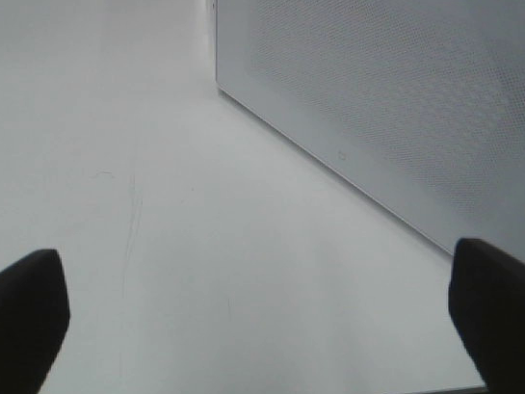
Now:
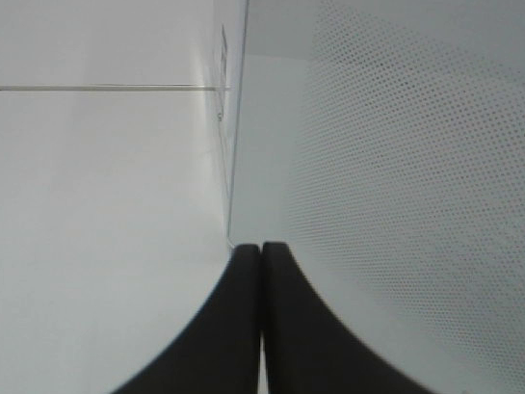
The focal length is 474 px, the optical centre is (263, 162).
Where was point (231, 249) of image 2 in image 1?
[218, 89]
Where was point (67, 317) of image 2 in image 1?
[118, 124]
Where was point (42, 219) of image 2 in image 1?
[96, 71]
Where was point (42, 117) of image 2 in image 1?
[87, 6]
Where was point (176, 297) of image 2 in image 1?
[184, 116]
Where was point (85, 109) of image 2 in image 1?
[117, 1]
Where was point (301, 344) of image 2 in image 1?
on the gripper
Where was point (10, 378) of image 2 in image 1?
[88, 150]
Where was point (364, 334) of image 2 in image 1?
[293, 132]
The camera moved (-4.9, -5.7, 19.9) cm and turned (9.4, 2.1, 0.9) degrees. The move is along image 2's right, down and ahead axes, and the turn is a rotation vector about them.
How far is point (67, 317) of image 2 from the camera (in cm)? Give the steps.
In image 1: (118, 124)
Lens distortion: small
With the camera's turn undone = (118, 124) rotated by (-9.4, -2.1, -0.9) degrees = (99, 204)
Parallax in y = 204 − 317 = -113 px
Pixels from centre = 204 − 162 = 42 px
Depth = (focal length × move down − pixels from centre × move ahead) / parallax = (474 × (-5.7) − 42 × 19.9) / (-113) = (-2701.8 − 835.8) / (-113) = -3537.6 / (-113) = 31.3 cm
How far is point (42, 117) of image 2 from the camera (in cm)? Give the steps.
In image 1: (87, 6)
Lens distortion: small
With the camera's turn undone = (87, 6) rotated by (-9.4, -2.1, -0.9) degrees = (72, 90)
Parallax in x = 72 − 42 = 30 px
Pixels from centre = 72 − 263 = -191 px
Depth = (focal length × move right − pixels from centre × move ahead) / parallax = (474 × (-4.9) − (-191) × 19.9) / 30 = (-2322.6 − (-3800.9)) / 30 = 1478.3 / 30 = 49.3 cm
